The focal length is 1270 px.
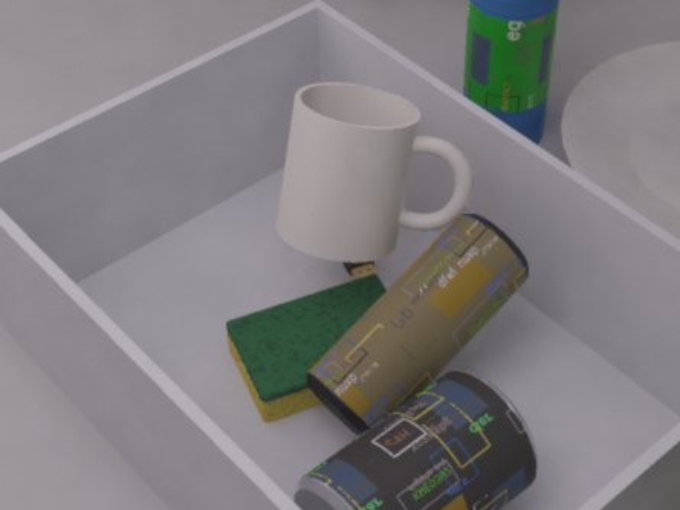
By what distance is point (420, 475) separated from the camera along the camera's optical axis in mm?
617

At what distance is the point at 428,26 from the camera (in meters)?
1.005

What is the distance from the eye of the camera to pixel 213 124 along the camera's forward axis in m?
0.814

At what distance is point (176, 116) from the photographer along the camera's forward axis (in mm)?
788

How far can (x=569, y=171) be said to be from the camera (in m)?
0.702

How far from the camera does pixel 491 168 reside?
753 millimetres

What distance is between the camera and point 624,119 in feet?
2.980

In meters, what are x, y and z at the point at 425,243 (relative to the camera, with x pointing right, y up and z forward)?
(0.056, 0.008, 0.830)

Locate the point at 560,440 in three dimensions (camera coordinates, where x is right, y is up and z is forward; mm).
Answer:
(125, -105, 716)

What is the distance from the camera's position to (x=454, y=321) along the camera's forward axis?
689 millimetres

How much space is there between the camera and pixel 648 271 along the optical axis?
2.243 ft

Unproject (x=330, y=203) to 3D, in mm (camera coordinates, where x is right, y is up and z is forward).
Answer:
(-5, 28, 697)
